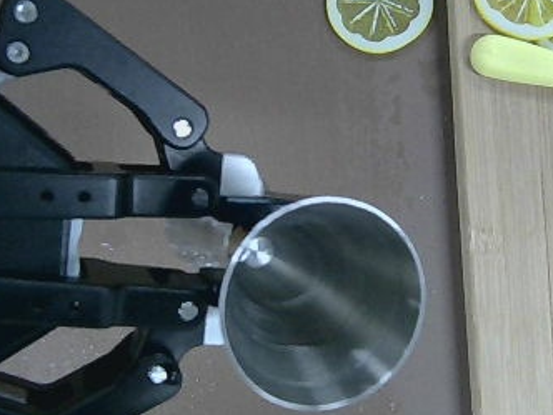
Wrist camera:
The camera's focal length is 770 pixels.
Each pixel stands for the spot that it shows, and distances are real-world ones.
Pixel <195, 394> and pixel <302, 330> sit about 22 centimeters from each other.
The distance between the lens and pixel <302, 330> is 22 centimeters.
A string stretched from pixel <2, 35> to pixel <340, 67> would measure 26 centimeters.
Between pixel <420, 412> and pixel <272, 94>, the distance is 19 centimeters.
